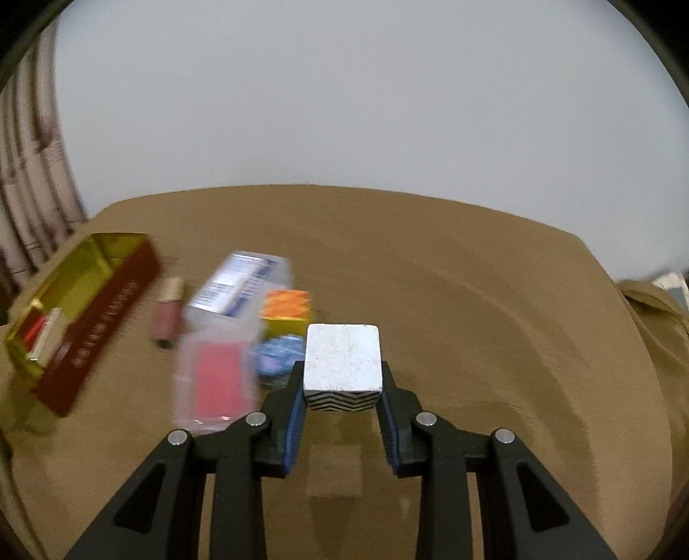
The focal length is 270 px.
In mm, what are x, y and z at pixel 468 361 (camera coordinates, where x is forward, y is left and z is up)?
(189, -105, -55)

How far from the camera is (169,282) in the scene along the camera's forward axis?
243 millimetres

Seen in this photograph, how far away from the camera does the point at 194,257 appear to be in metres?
0.306

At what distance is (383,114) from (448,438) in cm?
44.2

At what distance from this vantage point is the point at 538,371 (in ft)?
0.564

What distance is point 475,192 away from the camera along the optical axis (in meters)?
0.401

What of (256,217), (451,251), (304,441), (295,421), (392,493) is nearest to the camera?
(295,421)

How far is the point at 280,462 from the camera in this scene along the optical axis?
62mm

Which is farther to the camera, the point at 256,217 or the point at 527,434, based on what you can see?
the point at 256,217

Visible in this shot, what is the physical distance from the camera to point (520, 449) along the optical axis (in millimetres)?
53

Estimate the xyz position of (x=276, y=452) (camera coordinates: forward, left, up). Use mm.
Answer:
(65, 18, -46)

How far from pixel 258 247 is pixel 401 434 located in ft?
0.945

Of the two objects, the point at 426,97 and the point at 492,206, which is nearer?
the point at 426,97

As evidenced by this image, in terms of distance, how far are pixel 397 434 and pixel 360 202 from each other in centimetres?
37.6

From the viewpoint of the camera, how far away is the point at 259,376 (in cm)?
17.6

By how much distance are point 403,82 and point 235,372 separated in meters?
0.445

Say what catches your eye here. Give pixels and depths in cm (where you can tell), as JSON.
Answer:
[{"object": "lip gloss tube", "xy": [166, 316], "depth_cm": 20.6}, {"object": "small blue patterned tin", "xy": [277, 359], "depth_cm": 17.6}, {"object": "clear labelled box", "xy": [239, 289]}, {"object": "yellow-orange cube", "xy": [287, 312], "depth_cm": 18.4}]

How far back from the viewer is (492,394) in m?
0.165
